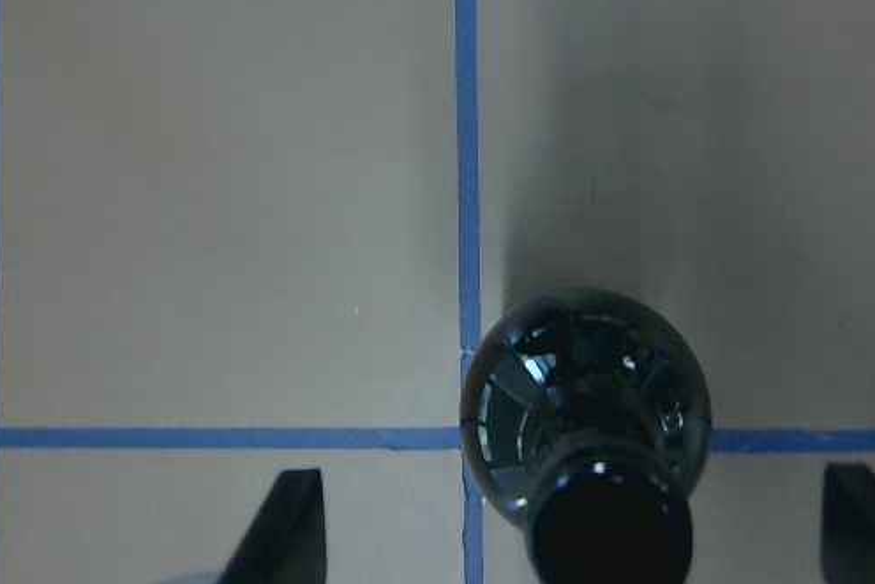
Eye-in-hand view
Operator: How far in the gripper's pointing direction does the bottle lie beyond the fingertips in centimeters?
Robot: 2.3
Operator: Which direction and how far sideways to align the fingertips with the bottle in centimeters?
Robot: 0.5 to the right
